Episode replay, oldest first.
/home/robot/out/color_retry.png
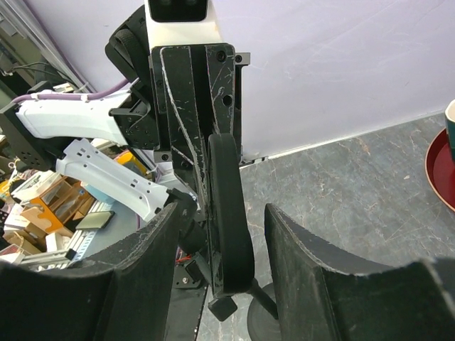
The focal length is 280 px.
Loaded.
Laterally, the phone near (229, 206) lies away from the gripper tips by 0.003 m right.
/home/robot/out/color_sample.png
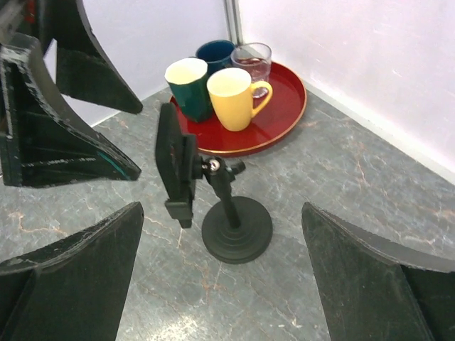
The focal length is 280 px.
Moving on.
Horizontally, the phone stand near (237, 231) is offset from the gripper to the right.
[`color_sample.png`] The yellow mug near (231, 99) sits 0.372 m from the gripper's fingertips.
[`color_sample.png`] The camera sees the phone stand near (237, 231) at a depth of 0.426 m.
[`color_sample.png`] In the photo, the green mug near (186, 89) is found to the left of the gripper.
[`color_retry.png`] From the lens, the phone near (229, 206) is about 0.117 m away.
